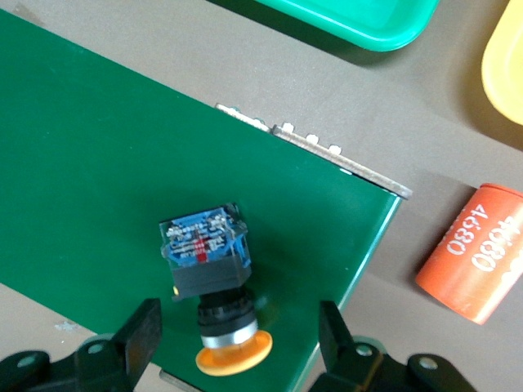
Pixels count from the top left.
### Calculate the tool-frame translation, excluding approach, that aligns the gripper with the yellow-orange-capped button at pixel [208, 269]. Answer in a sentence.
1.6 centimeters to the left and 2.6 centimeters up should do it.

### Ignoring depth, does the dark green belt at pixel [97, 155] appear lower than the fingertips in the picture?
No.

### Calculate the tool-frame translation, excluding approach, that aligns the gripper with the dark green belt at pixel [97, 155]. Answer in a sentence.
8.2 centimeters to the left and 8.1 centimeters up should do it.

